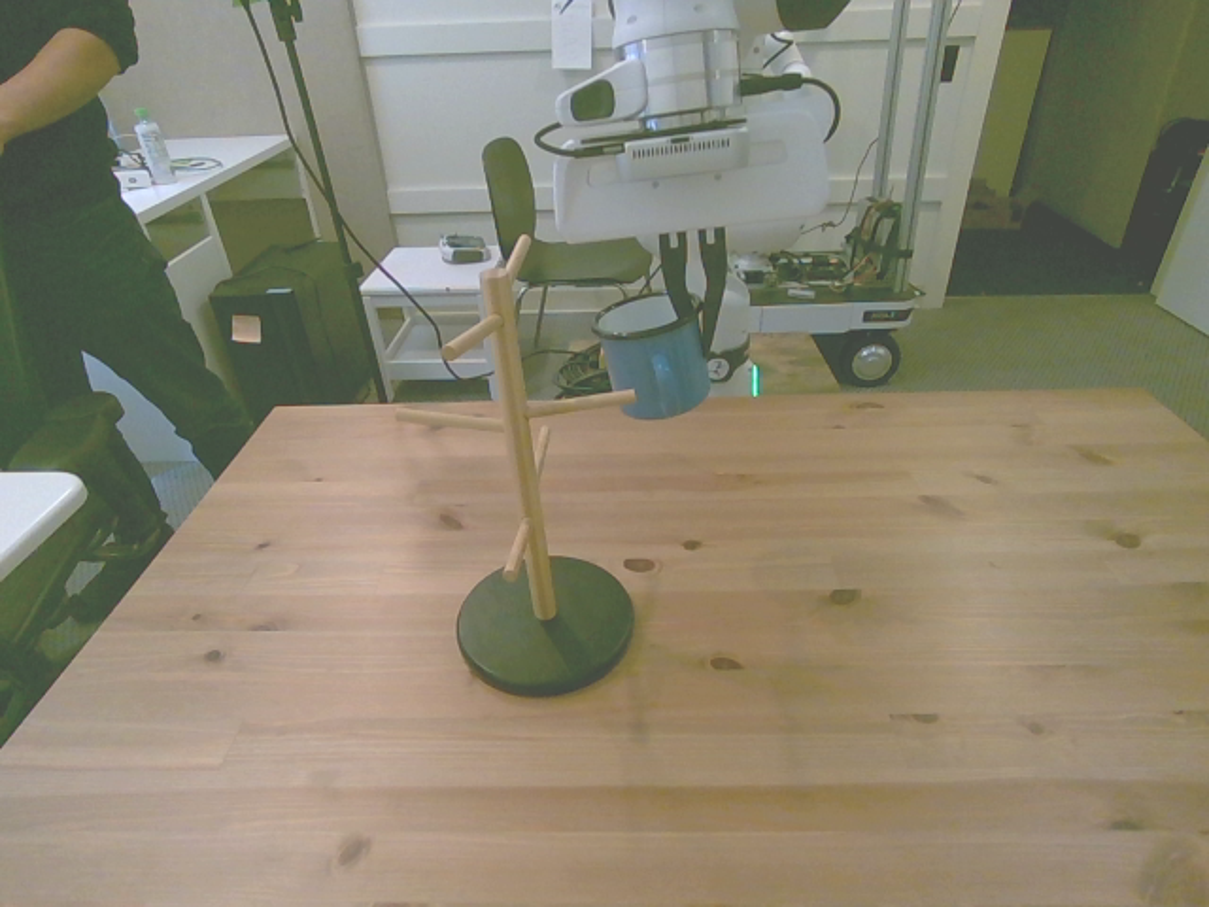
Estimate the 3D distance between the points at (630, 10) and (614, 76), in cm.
4.0
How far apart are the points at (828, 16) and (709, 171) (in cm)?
14.8
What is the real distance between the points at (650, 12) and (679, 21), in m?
0.02
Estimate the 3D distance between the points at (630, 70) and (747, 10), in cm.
12.1
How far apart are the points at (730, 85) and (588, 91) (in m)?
0.10
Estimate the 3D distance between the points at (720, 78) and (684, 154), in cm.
5.5
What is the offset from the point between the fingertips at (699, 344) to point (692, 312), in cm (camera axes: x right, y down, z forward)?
-0.9, -2.2, -2.1
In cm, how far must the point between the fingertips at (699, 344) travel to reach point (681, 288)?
5.2
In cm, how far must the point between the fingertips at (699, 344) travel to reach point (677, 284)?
5.5
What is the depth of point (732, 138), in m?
0.52
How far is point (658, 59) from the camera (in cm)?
48.3
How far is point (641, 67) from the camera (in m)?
0.49
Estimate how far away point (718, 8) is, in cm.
47.9
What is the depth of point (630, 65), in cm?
49.6
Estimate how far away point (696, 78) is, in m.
0.48
